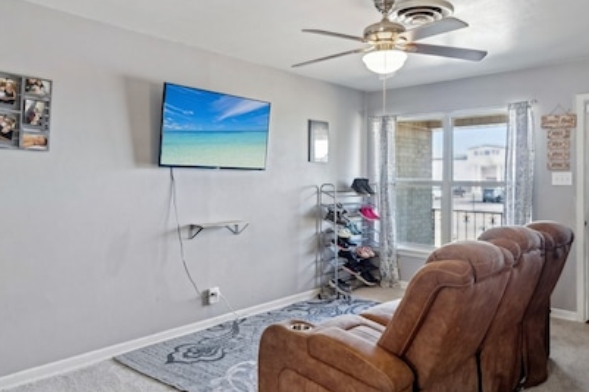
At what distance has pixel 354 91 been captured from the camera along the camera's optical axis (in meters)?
5.82

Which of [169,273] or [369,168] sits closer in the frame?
[169,273]

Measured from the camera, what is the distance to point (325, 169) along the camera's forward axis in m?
5.42

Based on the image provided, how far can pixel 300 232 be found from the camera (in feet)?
16.8

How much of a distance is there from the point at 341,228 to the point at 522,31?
2.81 m

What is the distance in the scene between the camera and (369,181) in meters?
5.88

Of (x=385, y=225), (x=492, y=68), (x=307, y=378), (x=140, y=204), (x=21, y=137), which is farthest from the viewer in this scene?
(x=385, y=225)

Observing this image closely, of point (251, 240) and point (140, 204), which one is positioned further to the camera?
point (251, 240)

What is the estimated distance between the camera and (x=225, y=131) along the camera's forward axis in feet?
13.6

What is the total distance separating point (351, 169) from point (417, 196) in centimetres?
90

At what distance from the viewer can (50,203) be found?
326 cm

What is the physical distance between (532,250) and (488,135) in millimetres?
2940

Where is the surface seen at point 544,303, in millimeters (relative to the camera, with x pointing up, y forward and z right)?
(-727, 3021, 1700)

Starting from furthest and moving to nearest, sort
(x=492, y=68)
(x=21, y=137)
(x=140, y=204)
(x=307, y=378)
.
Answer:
(x=492, y=68) → (x=140, y=204) → (x=21, y=137) → (x=307, y=378)

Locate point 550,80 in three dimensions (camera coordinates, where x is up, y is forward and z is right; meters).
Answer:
(1.16, 4.37, 2.56)

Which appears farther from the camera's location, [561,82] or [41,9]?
[561,82]

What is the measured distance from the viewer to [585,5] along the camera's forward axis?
2883mm

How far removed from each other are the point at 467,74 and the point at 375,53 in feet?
8.37

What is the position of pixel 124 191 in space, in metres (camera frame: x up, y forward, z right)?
(0.04, 3.66, -1.33)

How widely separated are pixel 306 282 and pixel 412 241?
151 cm

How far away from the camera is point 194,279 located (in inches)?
163

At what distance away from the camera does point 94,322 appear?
351 cm

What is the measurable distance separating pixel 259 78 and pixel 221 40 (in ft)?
2.66
